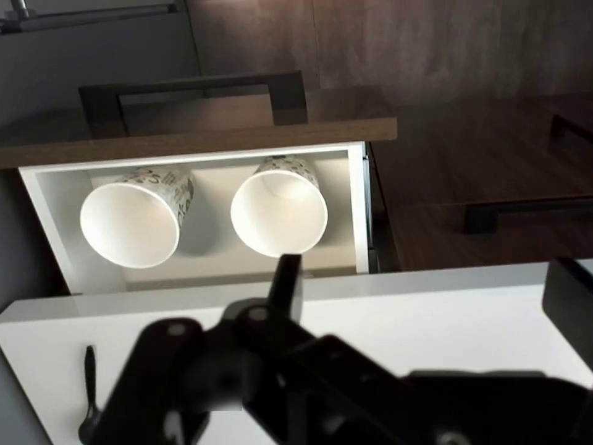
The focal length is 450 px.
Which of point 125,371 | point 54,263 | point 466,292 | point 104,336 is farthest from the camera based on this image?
point 54,263

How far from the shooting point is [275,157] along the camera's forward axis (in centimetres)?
46.5

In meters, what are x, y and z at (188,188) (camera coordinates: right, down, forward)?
(-0.116, -0.037, 0.503)

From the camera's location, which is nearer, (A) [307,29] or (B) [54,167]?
(B) [54,167]

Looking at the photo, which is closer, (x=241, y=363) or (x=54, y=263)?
(x=241, y=363)

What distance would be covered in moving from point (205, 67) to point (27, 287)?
81.2 cm

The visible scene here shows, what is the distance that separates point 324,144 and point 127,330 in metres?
0.255

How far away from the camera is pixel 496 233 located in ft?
1.623

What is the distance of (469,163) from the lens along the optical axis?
0.696 metres

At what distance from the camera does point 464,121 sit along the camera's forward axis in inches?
36.33

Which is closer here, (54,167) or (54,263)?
(54,167)

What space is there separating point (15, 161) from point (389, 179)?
460mm

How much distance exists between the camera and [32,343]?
0.457 m

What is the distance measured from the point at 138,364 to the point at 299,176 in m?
0.318

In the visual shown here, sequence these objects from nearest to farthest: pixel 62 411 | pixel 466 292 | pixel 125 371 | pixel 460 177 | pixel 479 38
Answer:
pixel 125 371, pixel 466 292, pixel 62 411, pixel 460 177, pixel 479 38

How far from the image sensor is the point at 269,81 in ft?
1.457

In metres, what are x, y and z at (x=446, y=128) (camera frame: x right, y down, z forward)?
(0.302, -0.190, 0.888)

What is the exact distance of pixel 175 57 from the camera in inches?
39.72

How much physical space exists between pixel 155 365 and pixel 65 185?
1.481 ft

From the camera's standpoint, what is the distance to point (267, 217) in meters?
0.455

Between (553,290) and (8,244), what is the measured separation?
1.668 feet

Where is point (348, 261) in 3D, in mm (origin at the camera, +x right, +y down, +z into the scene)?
(66, 49, 567)

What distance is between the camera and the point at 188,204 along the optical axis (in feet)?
1.660
